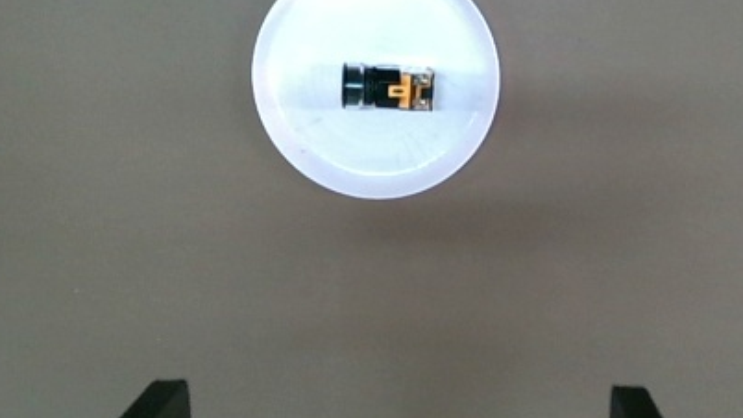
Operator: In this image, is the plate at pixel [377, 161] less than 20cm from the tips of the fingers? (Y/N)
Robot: N
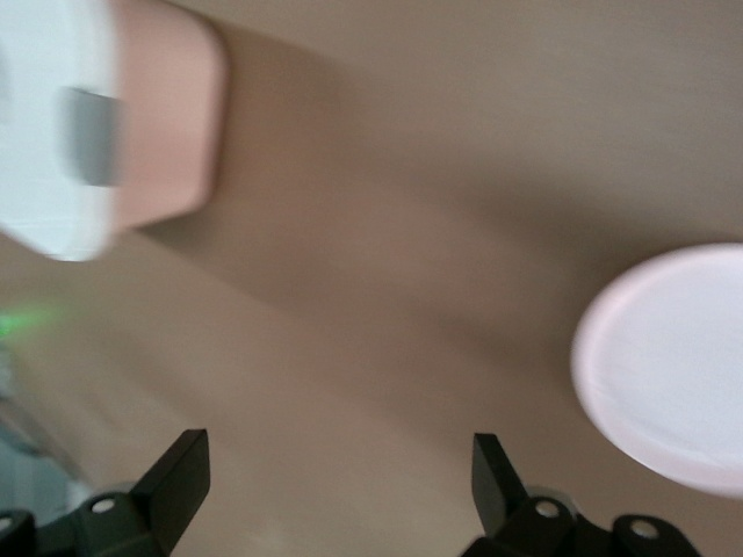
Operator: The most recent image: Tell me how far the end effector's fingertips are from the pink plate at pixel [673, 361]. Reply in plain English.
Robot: My estimate: 29.1cm.
